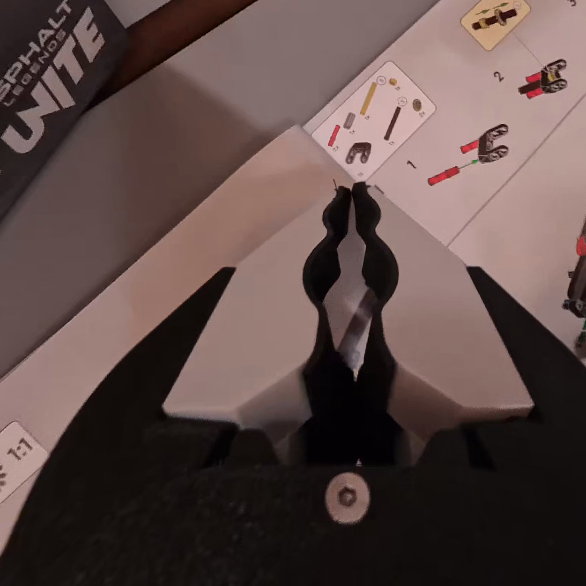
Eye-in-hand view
**Question:** From the open instruction booklet seen at 537,200, how far is the surface at 378,27?
[A] 11.6 centimetres [B] 22.4 centimetres [C] 6.0 centimetres
**Answer:** A

**Question:** The surface at 346,398 and the surface at 175,453: which one is nearer to the camera?
[A] the surface at 346,398 [B] the surface at 175,453
**Answer:** B

**Question:** How far is the surface at 80,305 located from the surface at 55,193?
[A] 3.3 centimetres [B] 4.8 centimetres
**Answer:** B

